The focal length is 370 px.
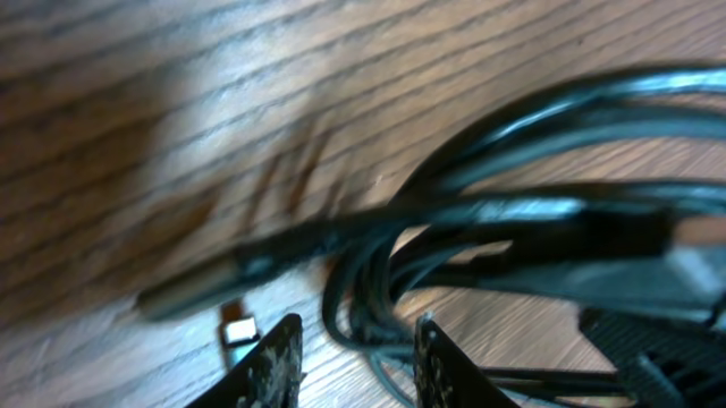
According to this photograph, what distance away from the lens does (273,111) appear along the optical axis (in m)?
0.10

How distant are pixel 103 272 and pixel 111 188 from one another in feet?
0.07

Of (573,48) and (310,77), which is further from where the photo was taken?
(573,48)

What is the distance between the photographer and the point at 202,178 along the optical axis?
0.300 feet

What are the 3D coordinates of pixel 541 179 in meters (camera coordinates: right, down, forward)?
(0.083, -0.012, 0.172)

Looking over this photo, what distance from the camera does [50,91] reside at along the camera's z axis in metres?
0.07

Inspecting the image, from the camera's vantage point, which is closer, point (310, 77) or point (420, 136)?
point (310, 77)

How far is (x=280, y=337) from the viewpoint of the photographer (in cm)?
7.8

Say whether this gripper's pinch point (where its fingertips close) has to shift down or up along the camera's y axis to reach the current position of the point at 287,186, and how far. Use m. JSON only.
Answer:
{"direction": "up", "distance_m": 0.039}

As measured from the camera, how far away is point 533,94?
0.12m

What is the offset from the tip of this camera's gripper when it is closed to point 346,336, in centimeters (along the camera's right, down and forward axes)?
(-0.5, 1.4, 3.8)

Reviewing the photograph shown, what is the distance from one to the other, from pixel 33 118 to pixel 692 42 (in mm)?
303

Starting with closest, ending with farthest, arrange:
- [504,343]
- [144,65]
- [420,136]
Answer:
[144,65] → [420,136] → [504,343]

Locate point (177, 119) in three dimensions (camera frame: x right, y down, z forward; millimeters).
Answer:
(-43, -20, 85)

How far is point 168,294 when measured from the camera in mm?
95

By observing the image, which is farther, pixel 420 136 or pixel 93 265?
pixel 420 136

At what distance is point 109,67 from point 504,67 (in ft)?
0.41

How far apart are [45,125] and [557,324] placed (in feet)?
0.86

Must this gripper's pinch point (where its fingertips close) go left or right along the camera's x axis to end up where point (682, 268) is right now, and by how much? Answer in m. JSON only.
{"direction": "right", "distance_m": 0.066}

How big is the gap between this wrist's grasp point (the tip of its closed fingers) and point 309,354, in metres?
0.04

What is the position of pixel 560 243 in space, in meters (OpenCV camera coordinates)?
(0.045, 0.009, 0.084)

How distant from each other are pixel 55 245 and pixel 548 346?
255 mm

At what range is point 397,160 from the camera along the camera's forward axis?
12.3 centimetres

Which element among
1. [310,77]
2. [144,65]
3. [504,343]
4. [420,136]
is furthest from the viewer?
[504,343]

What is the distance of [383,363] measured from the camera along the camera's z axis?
149 mm

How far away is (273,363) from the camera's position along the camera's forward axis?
0.07m

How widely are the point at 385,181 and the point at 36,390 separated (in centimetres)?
10.5
